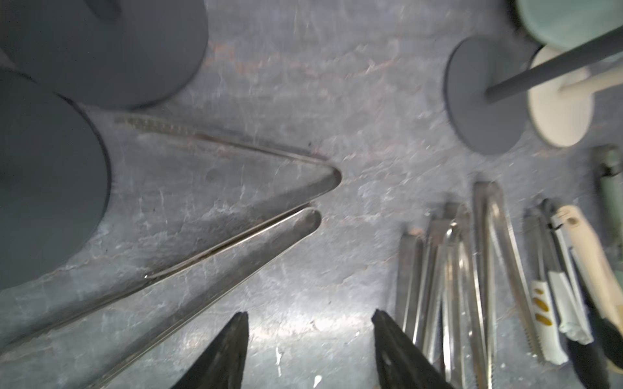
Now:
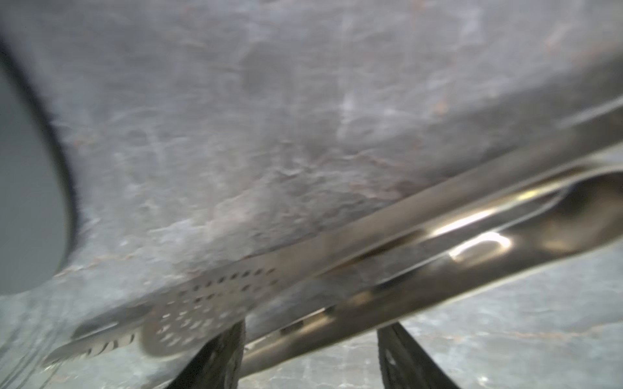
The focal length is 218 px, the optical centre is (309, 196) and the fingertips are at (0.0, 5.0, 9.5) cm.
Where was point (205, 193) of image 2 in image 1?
[180, 218]
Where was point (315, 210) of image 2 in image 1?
[229, 227]
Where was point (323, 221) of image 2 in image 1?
[232, 232]
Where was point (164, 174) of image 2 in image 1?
[160, 209]
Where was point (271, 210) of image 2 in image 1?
[210, 226]
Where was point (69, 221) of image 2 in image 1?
[87, 233]
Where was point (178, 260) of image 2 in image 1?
[150, 257]
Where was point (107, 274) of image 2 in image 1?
[92, 271]
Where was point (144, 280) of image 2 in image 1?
[120, 273]
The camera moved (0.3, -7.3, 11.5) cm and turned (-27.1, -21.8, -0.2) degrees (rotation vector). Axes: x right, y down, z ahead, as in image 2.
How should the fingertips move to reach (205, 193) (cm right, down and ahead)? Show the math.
In image 1: (180, 218)
Lens distortion: small
Corrected for the turn = (180, 218) rotated by (27.1, 21.8, 0.2) degrees = (272, 114)
Disparity in y = 114 − 193 = -79 px
Pixels from centre = 114 − 196 = -82 px
Depth = (focal length × move down − pixels from centre × move ahead) / disparity = (218 × (-7.3) − (-82) × 11.5) / (-79) = (-1591.4 − (-943)) / (-79) = -648.4 / (-79) = 8.2 cm
Right of the camera = (x − centre x) × depth / focal length = (205 − 309) × 8.2 / 218 = -3.9 cm
Down from the camera = (y − centre y) × depth / focal length = (193 − 196) × 8.2 / 218 = -0.1 cm
From the fingertips = (right, down, depth) − fingertips = (-3.9, -0.1, 8.2) − (0.0, 5.0, 9.5) = (-3.9, -5.1, -1.3) cm
Would closing now pinch that exact spot? no
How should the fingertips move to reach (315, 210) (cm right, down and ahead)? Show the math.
In image 1: (229, 227)
Lens distortion: small
Corrected for the turn = (229, 227) rotated by (27.1, 21.8, 0.2) degrees = (315, 121)
Disparity in y = 121 − 210 = -89 px
Pixels from centre = 121 − 196 = -75 px
Depth = (focal length × move down − pixels from centre × move ahead) / disparity = (218 × (-7.3) − (-75) × 11.5) / (-89) = (-1591.4 − (-862.5)) / (-89) = -728.9 / (-89) = 8.2 cm
Right of the camera = (x − centre x) × depth / focal length = (315 − 309) × 8.2 / 218 = 0.2 cm
Down from the camera = (y − centre y) × depth / focal length = (210 − 196) × 8.2 / 218 = 0.5 cm
From the fingertips = (right, down, depth) − fingertips = (0.2, 0.5, 8.2) − (0.0, 5.0, 9.5) = (0.2, -4.5, -1.3) cm
Would closing now pinch that exact spot? no
